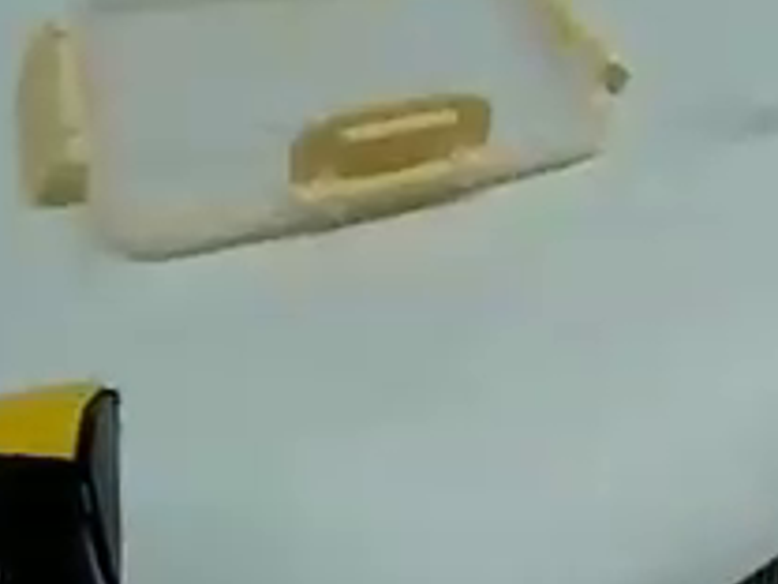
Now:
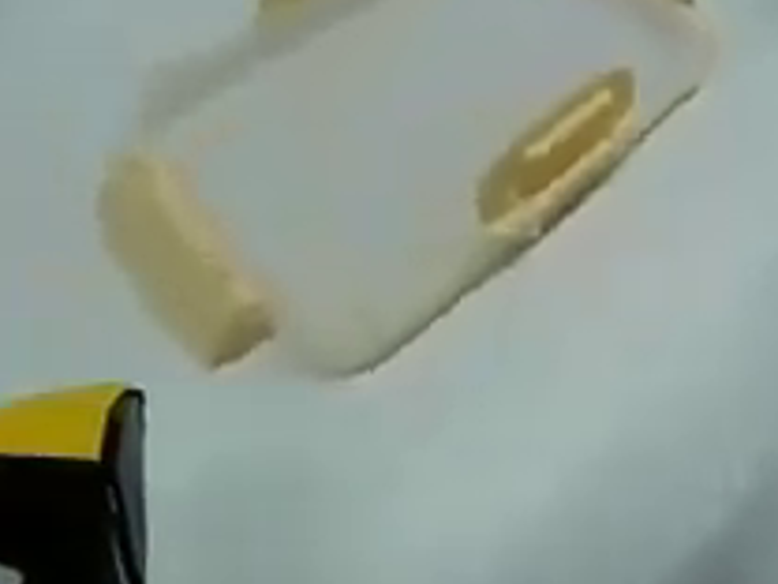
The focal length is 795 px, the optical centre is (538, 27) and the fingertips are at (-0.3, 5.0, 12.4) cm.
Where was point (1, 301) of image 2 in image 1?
out of view
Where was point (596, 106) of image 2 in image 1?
[433, 121]
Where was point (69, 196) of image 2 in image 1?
[3, 42]
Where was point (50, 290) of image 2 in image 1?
out of view
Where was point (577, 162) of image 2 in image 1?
[409, 169]
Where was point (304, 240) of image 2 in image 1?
[153, 142]
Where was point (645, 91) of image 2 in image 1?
[511, 136]
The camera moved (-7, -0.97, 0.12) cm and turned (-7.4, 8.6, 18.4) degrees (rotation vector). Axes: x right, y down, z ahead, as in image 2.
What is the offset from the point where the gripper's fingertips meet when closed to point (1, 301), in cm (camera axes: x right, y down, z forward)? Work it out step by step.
Match in image 1: out of view, so can't triangulate
Depth by eye ≈ 17.3 cm
Right of the camera ≈ -14.8 cm
Down from the camera ≈ 7.6 cm
From the fingertips = (right, down, depth) − fingertips = (-14.8, 7.6, 17.3) − (-0.3, 5.0, 12.4) = (-14.5, 2.6, 4.9) cm
Between the fingers? no
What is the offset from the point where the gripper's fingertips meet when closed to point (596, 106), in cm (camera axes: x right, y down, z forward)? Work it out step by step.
Match in image 1: (433, 121)
Lens distortion: small
With the camera's turn undone = (433, 121) rotated by (7.4, -8.6, -18.4) degrees = (332, 69)
Parallax in x = 332 − 596 = -264 px
Pixels from centre = 332 − 538 = -206 px
Depth = (focal length × move right − pixels from centre × move ahead) / parallax = (795 × (-7) − (-206) × 0.12) / (-264) = (-5565 − (-24.72)) / (-264) = -5540.28 / (-264) = 21.0 cm
Right of the camera = (x − centre x) × depth / focal length = (596 − 538) × 21.0 / 795 = 1.5 cm
Down from the camera = (y − centre y) × depth / focal length = (106 − 27) × 21.0 / 795 = 2.1 cm
From the fingertips = (right, down, depth) − fingertips = (1.5, 2.1, 21.0) − (-0.3, 5.0, 12.4) = (1.8, -2.9, 8.6) cm
Between the fingers? no
